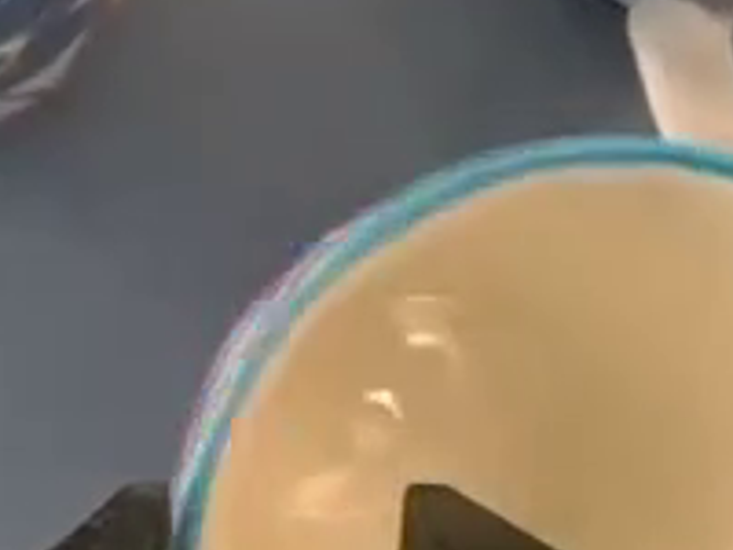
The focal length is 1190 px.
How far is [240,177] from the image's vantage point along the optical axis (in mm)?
213

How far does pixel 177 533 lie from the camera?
0.10m

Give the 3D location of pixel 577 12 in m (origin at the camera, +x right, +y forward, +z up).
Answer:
(0.036, 0.221, 0.046)

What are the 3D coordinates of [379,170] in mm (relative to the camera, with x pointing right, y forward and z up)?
(1, 216, 19)

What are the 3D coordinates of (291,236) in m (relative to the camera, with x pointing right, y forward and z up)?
(-0.014, 0.214, 0.007)

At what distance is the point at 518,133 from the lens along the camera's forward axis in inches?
8.66

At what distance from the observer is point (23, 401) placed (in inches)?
8.16

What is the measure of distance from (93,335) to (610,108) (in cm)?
10.1

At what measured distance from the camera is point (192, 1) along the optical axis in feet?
0.69

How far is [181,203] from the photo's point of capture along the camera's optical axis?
0.692 feet

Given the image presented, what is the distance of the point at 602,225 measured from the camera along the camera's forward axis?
12.6 cm

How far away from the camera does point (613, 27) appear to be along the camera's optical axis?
0.22 metres

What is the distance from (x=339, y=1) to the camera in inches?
8.45
